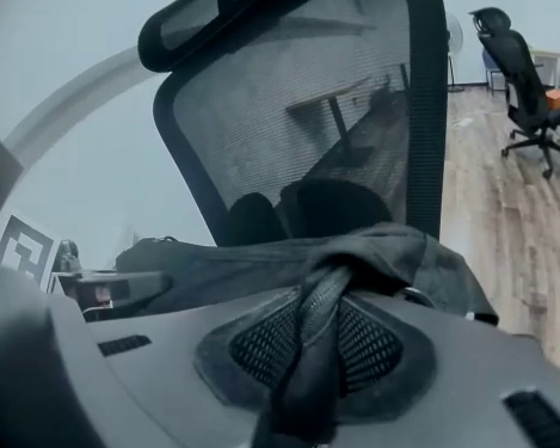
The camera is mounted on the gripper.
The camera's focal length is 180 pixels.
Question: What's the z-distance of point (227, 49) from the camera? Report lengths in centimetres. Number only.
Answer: 20.1

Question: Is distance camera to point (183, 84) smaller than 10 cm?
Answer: no

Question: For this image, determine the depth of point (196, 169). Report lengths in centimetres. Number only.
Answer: 35.6

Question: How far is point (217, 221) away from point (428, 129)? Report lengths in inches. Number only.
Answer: 15.4

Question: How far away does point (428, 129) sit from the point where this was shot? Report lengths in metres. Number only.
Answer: 0.133

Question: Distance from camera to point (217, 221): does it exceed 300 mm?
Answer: yes

